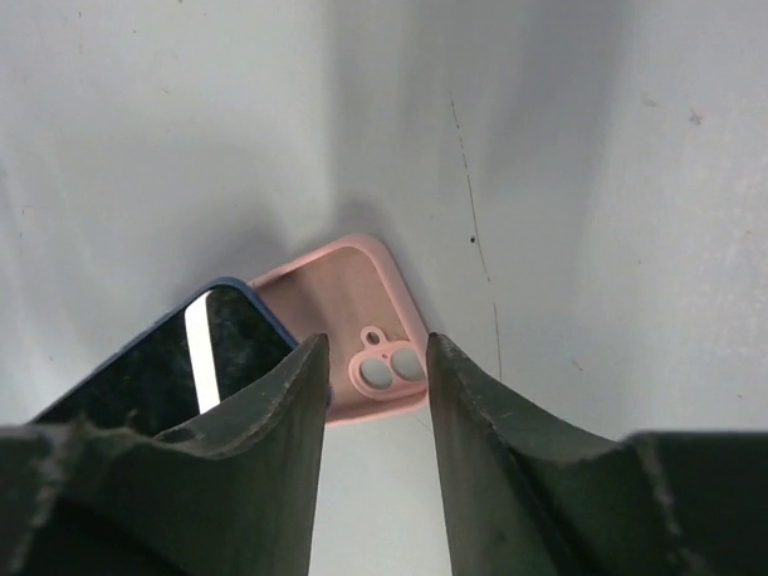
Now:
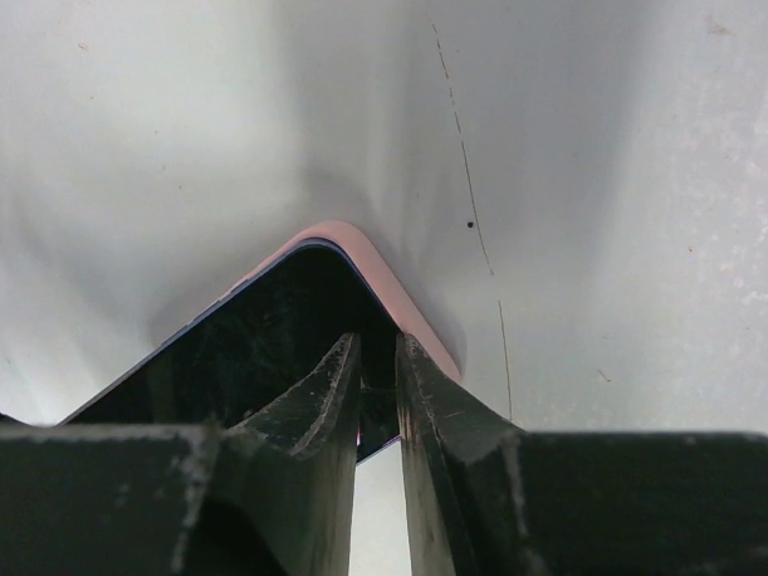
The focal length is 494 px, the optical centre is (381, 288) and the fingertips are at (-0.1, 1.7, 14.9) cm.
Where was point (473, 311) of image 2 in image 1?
[471, 310]
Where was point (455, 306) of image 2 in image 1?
[455, 306]
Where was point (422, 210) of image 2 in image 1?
[434, 228]
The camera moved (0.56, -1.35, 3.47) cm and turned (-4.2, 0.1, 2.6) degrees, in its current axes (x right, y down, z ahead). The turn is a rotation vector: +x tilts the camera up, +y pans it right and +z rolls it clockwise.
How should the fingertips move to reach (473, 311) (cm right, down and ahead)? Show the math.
Match in image 1: (471, 310)
Lens distortion: small
Without the rotation = (471, 310) rotated by (4.2, -0.1, -2.6) degrees = (470, 270)
Parallax in y = 270 − 311 = -41 px
Pixels from centre = 270 − 288 = -18 px
Depth = (focal length × move down − pixels from centre × move ahead) ÷ parallax = (494 × (-1.35) − (-18) × 3.47) ÷ (-41) = (-666.9 − (-62.46)) ÷ (-41) = -604.44 ÷ (-41) = 14.7 cm
Right of the camera = (x − centre x) × depth ÷ focal length = (473 − 381) × 14.7 ÷ 494 = 2.7 cm
Down from the camera = (y − centre y) × depth ÷ focal length = (311 − 288) × 14.7 ÷ 494 = 0.7 cm
Offset = (right, down, depth) − fingertips = (2.7, 0.7, 14.7) − (-0.1, 1.7, 14.9) = (2.8, -1.0, -0.2) cm
Between the fingers? maybe
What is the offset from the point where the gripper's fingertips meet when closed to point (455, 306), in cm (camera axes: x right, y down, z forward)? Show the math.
Match in image 1: (455, 306)
Lens distortion: small
Without the rotation = (455, 306) rotated by (4.2, -0.1, -2.6) degrees = (454, 266)
Parallax in y = 266 − 306 = -40 px
Pixels from centre = 266 − 288 = -22 px
Depth = (focal length × move down − pixels from centre × move ahead) ÷ parallax = (494 × (-1.35) − (-22) × 3.47) ÷ (-40) = (-666.9 − (-76.34)) ÷ (-40) = -590.56 ÷ (-40) = 14.8 cm
Right of the camera = (x − centre x) × depth ÷ focal length = (455 − 381) × 14.8 ÷ 494 = 2.2 cm
Down from the camera = (y − centre y) × depth ÷ focal length = (306 − 288) × 14.8 ÷ 494 = 0.5 cm
Offset = (right, down, depth) − fingertips = (2.2, 0.5, 14.8) − (-0.1, 1.7, 14.9) = (2.3, -1.2, -0.1) cm
Between the fingers? maybe
